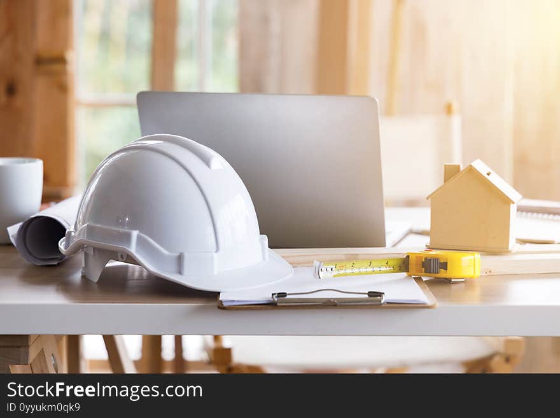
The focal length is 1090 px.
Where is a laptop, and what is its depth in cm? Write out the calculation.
Position in the image: (289, 158)
Edge pixels: (142, 91), (383, 208)
Size in pixels = √((383 - 142)² + (208 - 91)²) = 268 px
Actual size ≈ 35.1 cm
Depth = focal length × actual size / size in pixels = 1090 × 35.1 / 268 = 142.8 cm
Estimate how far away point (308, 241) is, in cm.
146.3
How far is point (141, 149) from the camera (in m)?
1.235
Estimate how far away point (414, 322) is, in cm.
115.2
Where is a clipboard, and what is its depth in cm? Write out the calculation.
Position in the image: (340, 306)
Edge pixels: (219, 308), (433, 298)
Size in pixels = √((433 - 219)² + (308 - 298)²) = 214 px
Actual size ≈ 22.5 cm
Depth = focal length × actual size / size in pixels = 1090 × 22.5 / 214 = 114.6 cm
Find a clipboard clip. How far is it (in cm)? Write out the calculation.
Position in the image: (328, 301)
Edge pixels: (273, 299), (384, 298)
Size in pixels = √((384 - 273)² + (299 - 298)²) = 111 px
Actual size ≈ 11.6 cm
Depth = focal length × actual size / size in pixels = 1090 × 11.6 / 111 = 113.9 cm
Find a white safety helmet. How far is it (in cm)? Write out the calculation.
Position in the image: (173, 217)
Edge pixels: (85, 190), (291, 268)
Size in pixels = √((291 - 85)² + (268 - 190)²) = 220 px
Actual size ≈ 24.5 cm
Depth = focal length × actual size / size in pixels = 1090 × 24.5 / 220 = 121.4 cm
